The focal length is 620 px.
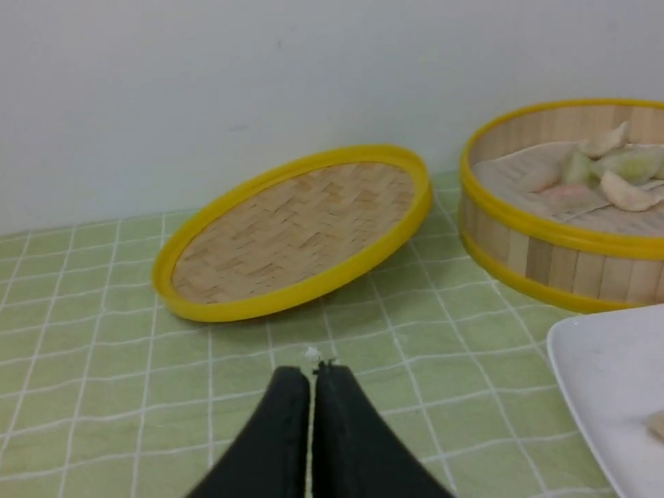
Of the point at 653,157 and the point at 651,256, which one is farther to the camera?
the point at 653,157

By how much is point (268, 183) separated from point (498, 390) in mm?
321

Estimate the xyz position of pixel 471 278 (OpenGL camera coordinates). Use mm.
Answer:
(117, -25, -533)

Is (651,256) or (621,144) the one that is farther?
(621,144)

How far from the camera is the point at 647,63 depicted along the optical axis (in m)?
0.64

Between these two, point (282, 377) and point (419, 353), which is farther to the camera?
point (419, 353)

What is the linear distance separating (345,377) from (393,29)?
0.53 m

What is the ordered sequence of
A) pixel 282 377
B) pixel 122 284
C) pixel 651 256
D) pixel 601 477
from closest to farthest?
pixel 282 377 → pixel 601 477 → pixel 651 256 → pixel 122 284

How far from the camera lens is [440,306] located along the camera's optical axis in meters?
0.51

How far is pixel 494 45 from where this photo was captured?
60.9 centimetres

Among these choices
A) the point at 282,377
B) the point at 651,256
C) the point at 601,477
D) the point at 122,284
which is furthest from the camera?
the point at 122,284

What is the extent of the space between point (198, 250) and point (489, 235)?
0.26 m

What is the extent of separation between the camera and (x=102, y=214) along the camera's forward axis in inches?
25.76

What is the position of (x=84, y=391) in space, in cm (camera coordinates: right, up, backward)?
(-18.3, -10.6, -45.3)

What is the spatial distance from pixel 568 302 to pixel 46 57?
493mm

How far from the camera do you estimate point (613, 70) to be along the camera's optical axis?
25.25 inches

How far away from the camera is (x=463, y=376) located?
1.449 feet

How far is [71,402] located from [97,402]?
19mm

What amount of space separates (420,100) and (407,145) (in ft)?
0.16

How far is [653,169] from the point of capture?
1.859 feet

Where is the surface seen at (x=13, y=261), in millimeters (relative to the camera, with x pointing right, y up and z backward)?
(-315, -12, -605)

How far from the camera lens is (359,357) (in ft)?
1.53

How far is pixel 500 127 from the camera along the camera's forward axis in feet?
1.99
